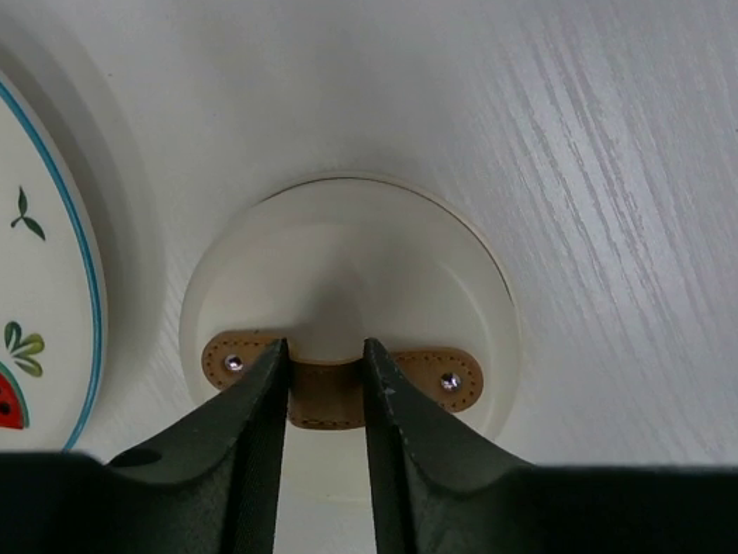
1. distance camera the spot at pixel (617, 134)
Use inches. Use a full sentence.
In camera coordinates, the spot at pixel (617, 134) has a depth of 6.1 inches.
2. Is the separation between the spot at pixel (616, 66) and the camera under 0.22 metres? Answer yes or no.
yes
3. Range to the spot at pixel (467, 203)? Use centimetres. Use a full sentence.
The spot at pixel (467, 203) has a depth from the camera of 16.5 centimetres.
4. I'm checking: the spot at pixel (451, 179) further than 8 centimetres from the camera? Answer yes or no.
yes
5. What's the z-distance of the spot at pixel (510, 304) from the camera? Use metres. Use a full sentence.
The z-distance from the camera to the spot at pixel (510, 304) is 0.166 metres.
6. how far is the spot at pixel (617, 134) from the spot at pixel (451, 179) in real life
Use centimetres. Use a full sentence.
The estimated distance from the spot at pixel (617, 134) to the spot at pixel (451, 179) is 4.6 centimetres.
